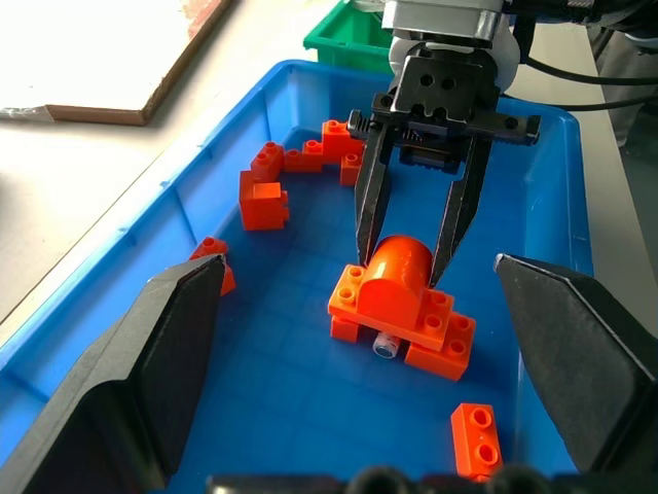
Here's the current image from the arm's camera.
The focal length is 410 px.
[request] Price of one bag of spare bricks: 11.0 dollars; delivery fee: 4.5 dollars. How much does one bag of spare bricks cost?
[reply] 11.0 dollars
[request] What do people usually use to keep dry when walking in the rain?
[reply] An umbrella or raincoat
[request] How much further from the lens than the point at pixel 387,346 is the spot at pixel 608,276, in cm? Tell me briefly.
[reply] 4.7 centimetres, approximately.
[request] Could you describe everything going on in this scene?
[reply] A black two-fingered robot gripper reaches into a blue tray and holds or touches a rounded orange piece on a small assembly of orange toy bricks. More orange bricks lie around the tray, and a green container and a brown-edged board sit on the pale surface behind it. Dark gripper jaws also show at the left and right of the view.
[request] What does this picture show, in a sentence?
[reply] A robot gripper is working with orange toy bricks inside a blue plastic tray.
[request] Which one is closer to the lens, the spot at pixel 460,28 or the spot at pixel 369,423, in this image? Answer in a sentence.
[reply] The spot at pixel 460,28 is nearer.
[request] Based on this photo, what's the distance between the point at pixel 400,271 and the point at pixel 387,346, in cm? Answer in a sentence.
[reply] That's roughly 5.2 centimetres.
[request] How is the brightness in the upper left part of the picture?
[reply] Very bright, almost washed out
